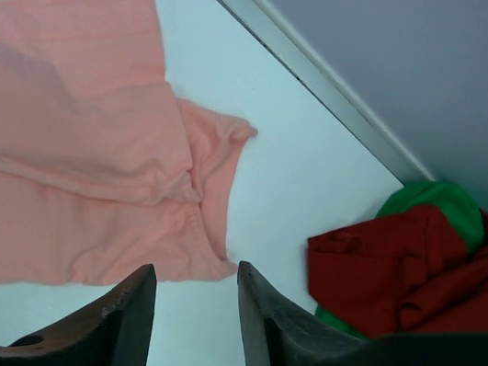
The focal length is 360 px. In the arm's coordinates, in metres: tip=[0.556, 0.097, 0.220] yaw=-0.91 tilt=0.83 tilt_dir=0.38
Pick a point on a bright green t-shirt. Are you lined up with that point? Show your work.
Bright green t-shirt: pixel (459, 209)
Going straight down, the gripper lands at: (146, 230)
Gap right in the image ≈ 0.331 m
Gap up in the image ≈ 0.011 m
Image right, in the arm's axes = (cos(yaw), sin(yaw)) = (cos(-0.91), sin(-0.91)) = (0.614, -0.790)
Image up, in the arm's axes = (-sin(yaw), cos(yaw)) = (0.790, 0.614)
Move = gap right × image right + gap up × image up = 0.331 × (0.614, -0.790) + 0.011 × (0.790, 0.614) = (0.212, -0.255) m
Goal = tip + move = (0.556, 0.097) + (0.212, -0.255) = (0.768, -0.158) m
Length of the move = √(0.212² + (-0.255)²) = 0.332 m
Lined up (within 0.02 m)? 0.332 ≥ 0.02, so no
